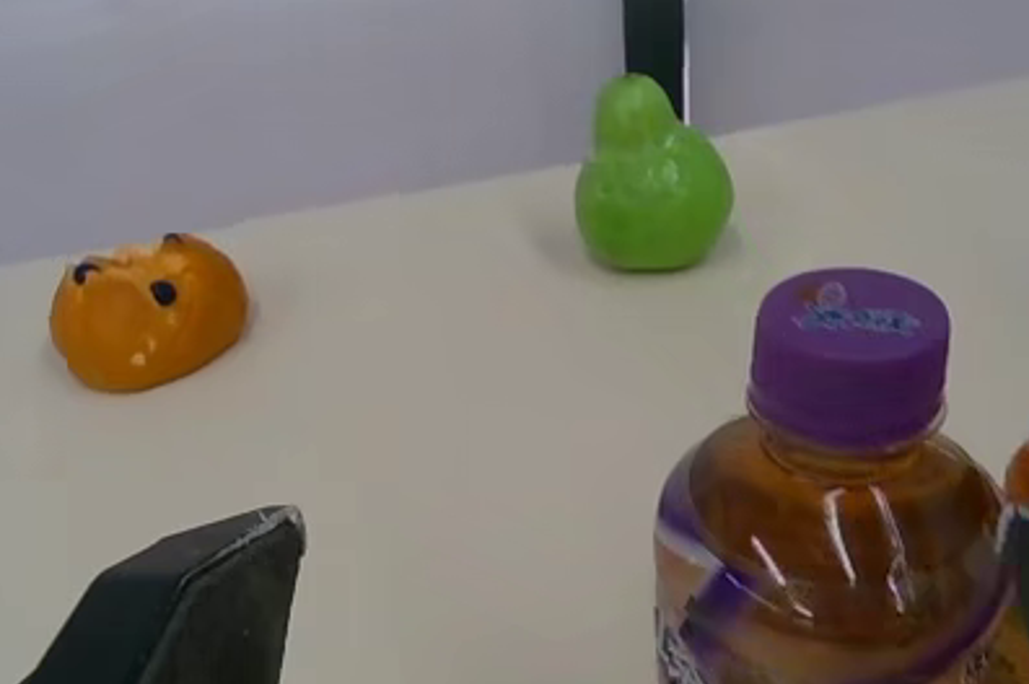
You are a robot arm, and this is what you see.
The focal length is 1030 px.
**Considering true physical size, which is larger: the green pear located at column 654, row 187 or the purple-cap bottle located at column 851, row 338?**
the green pear

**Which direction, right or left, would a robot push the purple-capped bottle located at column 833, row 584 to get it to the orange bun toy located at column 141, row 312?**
left

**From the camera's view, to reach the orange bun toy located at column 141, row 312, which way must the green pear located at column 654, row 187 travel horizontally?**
left

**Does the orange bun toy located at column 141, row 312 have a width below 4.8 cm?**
no

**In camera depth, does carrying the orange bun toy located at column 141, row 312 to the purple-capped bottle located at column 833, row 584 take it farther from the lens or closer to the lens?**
closer

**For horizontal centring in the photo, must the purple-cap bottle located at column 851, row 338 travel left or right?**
left

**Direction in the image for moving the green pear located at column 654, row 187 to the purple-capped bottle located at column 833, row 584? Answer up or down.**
down

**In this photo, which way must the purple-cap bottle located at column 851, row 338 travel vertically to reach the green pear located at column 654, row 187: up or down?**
up

